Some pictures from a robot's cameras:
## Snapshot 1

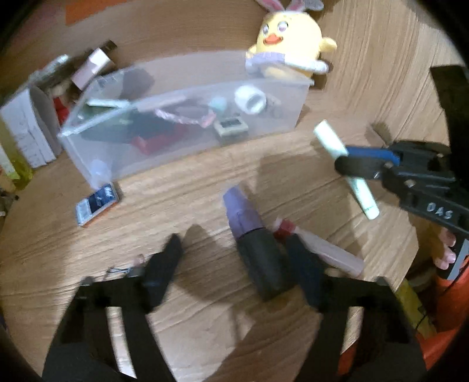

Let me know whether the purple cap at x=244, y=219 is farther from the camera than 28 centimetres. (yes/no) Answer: No
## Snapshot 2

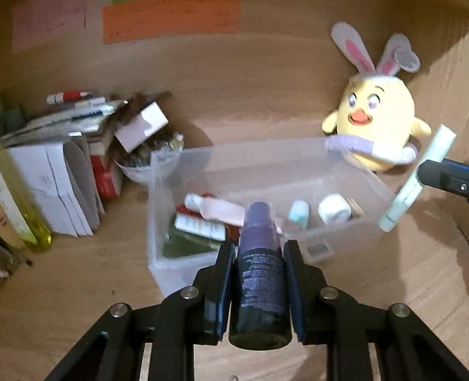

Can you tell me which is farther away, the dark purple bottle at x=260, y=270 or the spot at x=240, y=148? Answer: The spot at x=240, y=148
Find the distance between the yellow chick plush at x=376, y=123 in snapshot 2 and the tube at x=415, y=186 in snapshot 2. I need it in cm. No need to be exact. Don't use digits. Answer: Twenty-two centimetres
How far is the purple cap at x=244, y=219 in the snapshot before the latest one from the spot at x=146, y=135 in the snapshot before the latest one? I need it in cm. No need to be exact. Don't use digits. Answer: Eleven centimetres
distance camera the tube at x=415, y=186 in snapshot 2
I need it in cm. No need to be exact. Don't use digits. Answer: Fourteen centimetres
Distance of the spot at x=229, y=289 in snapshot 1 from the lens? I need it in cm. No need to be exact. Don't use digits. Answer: Eleven centimetres
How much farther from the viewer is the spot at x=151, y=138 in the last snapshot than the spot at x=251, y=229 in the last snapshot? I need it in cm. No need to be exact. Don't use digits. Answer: Twenty centimetres
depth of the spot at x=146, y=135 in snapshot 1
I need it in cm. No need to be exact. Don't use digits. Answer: Fourteen centimetres
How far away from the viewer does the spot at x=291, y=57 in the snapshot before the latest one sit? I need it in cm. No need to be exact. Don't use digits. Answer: Twenty-four centimetres
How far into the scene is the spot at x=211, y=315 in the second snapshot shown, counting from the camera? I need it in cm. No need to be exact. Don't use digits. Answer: Seven centimetres
